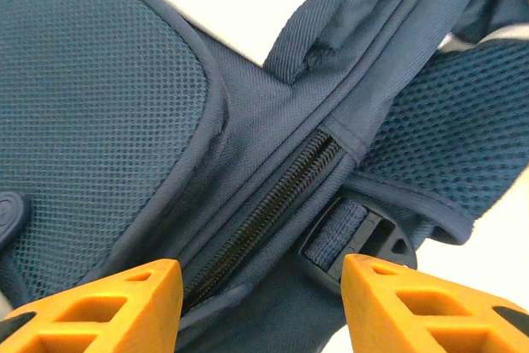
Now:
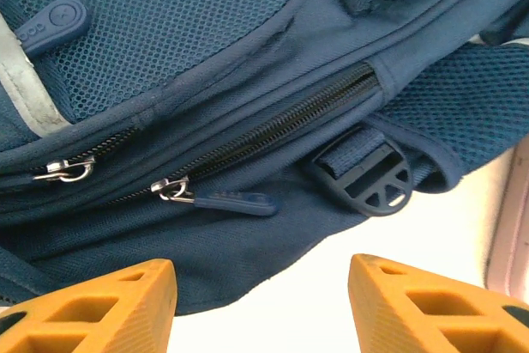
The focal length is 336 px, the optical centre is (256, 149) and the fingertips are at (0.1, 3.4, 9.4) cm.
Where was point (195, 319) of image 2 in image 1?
out of view
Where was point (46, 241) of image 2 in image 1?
out of view
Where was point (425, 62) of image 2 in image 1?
[385, 103]
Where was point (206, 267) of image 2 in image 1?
out of view
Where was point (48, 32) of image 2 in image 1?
out of view
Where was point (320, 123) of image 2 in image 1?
[292, 211]
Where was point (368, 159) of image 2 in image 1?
[356, 236]
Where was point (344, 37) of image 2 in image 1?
[287, 111]
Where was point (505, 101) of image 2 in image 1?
[497, 120]
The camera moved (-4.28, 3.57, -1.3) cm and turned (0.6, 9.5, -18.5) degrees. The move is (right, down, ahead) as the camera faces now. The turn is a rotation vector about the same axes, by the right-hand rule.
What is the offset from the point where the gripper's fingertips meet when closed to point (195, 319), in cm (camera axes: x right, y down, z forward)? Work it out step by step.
Same point in image 1: out of view, so can't triangulate
Depth by eye ≈ 15.5 cm
Right of the camera = (x − centre x) × depth ÷ focal length = (195 − 256) × 15.5 ÷ 336 = -2.8 cm
Down from the camera = (y − centre y) × depth ÷ focal length = (319 − 149) × 15.5 ÷ 336 = 7.8 cm
From the fingertips = (right, down, depth) − fingertips = (-2.8, 7.8, 15.5) − (0.1, 3.4, 9.4) = (-2.9, 4.4, 6.1) cm
Between the fingers? no
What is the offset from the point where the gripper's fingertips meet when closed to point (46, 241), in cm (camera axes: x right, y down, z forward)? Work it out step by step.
Same point in image 1: out of view, so can't triangulate
Depth by eye ≈ 13.0 cm
Right of the camera = (x − centre x) × depth ÷ focal length = (46 − 256) × 13.0 ÷ 336 = -8.1 cm
Down from the camera = (y − centre y) × depth ÷ focal length = (241 − 149) × 13.0 ÷ 336 = 3.6 cm
From the fingertips = (right, down, depth) − fingertips = (-8.1, 3.6, 13.0) − (0.1, 3.4, 9.4) = (-8.2, 0.2, 3.6) cm
Between the fingers? no
